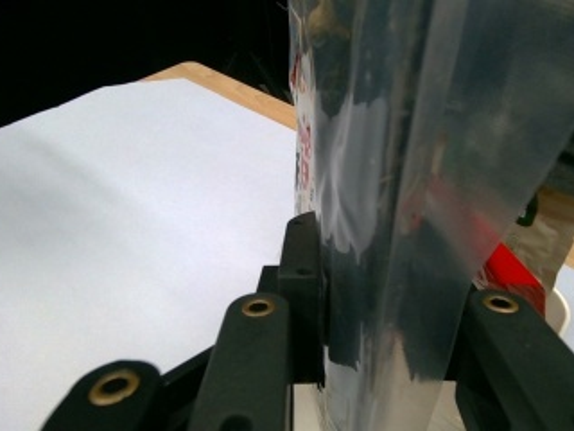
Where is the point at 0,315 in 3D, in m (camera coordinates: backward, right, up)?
(-0.371, -0.255, -0.089)

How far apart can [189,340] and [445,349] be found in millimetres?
306

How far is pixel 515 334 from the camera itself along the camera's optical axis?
62 mm

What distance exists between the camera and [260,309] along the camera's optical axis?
0.08 meters

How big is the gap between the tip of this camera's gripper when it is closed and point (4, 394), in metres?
0.34

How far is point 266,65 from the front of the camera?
1.70 meters

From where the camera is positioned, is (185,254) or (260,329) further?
(185,254)

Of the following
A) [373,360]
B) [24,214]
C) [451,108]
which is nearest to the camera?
[451,108]

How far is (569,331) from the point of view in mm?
341

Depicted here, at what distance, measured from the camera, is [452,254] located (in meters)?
0.07

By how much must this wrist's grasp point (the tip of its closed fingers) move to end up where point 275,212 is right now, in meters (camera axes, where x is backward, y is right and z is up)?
(-0.343, -0.032, 0.012)

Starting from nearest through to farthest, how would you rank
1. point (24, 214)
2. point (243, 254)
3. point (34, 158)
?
point (243, 254) → point (24, 214) → point (34, 158)

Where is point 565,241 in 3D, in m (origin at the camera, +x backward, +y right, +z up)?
(-0.220, 0.169, -0.016)

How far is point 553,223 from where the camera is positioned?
0.721 feet

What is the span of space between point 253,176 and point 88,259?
0.20 m

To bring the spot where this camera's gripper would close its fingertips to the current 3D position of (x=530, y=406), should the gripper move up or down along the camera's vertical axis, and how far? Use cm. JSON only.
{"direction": "down", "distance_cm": 1.7}

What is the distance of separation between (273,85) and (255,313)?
1727 millimetres

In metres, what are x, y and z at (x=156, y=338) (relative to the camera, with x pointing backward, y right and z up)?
(-0.349, -0.112, -0.107)

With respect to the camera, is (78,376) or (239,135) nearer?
(78,376)

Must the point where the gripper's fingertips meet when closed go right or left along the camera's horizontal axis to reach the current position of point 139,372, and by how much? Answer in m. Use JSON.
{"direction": "left", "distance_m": 0.043}

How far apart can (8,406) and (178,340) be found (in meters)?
0.13

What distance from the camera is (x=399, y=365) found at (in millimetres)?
74

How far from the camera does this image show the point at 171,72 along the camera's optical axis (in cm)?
72.6

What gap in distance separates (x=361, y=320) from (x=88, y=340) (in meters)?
0.35

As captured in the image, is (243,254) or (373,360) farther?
(243,254)

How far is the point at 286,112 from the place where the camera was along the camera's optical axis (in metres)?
0.63

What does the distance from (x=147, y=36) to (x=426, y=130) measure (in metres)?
1.50
